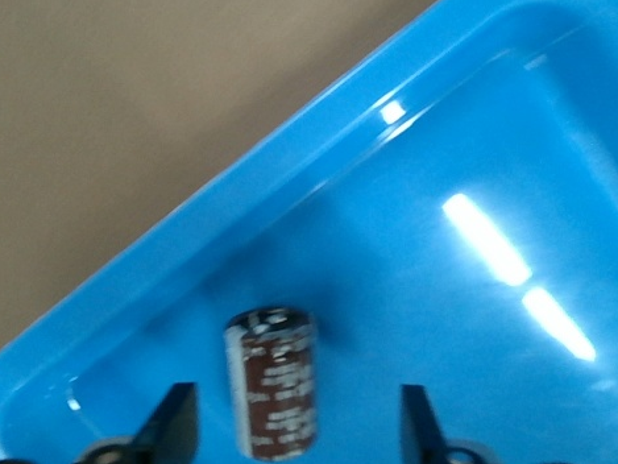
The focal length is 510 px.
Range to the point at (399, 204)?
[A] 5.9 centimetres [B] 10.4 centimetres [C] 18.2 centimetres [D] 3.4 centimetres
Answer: C
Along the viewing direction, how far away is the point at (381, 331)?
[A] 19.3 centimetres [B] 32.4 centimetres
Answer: A
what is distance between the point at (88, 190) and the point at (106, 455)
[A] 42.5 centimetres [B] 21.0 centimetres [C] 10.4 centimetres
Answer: C
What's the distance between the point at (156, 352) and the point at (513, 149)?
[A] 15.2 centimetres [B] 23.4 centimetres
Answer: A
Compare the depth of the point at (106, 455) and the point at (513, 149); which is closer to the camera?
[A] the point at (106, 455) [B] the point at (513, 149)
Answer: A
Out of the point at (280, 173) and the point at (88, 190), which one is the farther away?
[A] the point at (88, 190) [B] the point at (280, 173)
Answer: A
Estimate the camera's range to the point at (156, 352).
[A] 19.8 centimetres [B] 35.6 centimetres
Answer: A
